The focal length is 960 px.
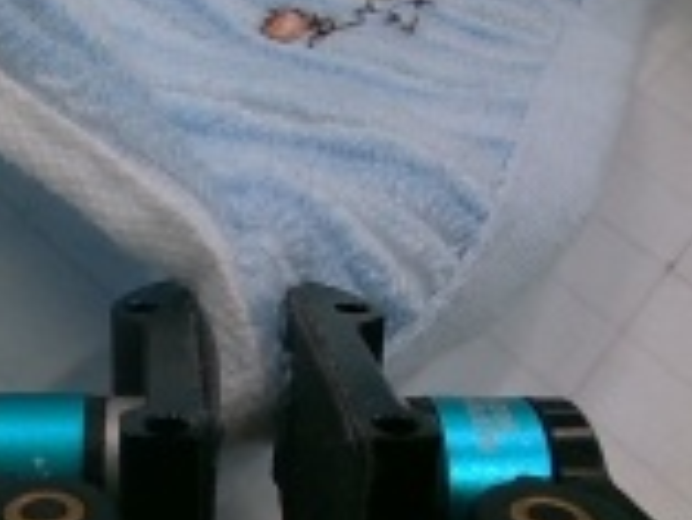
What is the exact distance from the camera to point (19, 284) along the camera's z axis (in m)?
0.124

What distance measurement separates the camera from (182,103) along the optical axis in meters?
0.141

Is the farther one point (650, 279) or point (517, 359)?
point (650, 279)

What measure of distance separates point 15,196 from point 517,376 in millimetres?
74

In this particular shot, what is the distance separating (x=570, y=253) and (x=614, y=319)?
13 mm

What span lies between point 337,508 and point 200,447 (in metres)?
0.014

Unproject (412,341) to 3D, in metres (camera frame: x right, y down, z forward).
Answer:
(0.008, 0.010, 0.124)

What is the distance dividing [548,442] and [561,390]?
0.210 feet

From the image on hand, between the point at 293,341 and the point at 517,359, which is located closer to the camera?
the point at 293,341

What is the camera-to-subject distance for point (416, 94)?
171 mm

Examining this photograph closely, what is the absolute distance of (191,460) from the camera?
0.072m

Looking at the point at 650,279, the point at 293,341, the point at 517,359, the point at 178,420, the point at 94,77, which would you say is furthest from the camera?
the point at 650,279

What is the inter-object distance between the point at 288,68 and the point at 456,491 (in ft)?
0.323

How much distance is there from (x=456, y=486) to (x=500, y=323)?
67mm

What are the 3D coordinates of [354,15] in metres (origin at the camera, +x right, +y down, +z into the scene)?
(0.001, -0.044, 0.180)

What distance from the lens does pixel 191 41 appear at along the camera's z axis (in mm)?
159

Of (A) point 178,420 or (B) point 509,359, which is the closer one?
(A) point 178,420

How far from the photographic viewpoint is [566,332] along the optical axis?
0.512ft

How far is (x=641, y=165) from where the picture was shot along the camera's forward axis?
7.53 inches

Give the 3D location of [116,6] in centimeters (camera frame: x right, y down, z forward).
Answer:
(-3.8, -4.2, 15.8)

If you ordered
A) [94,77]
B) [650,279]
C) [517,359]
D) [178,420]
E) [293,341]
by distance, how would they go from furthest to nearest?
[650,279]
[517,359]
[94,77]
[293,341]
[178,420]

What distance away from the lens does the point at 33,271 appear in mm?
126

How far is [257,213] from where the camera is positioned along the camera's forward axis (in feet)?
0.406
